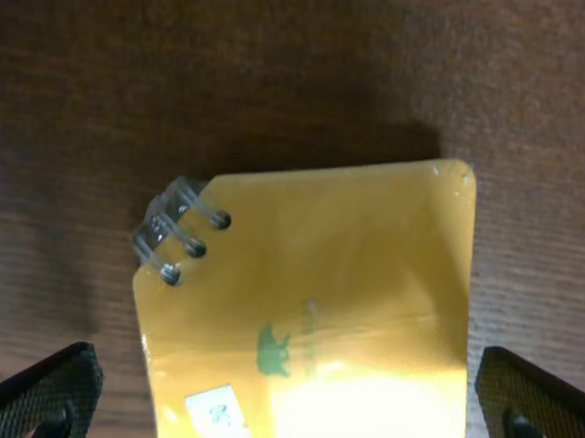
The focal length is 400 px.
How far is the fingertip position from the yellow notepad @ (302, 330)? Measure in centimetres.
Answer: 1.0 cm
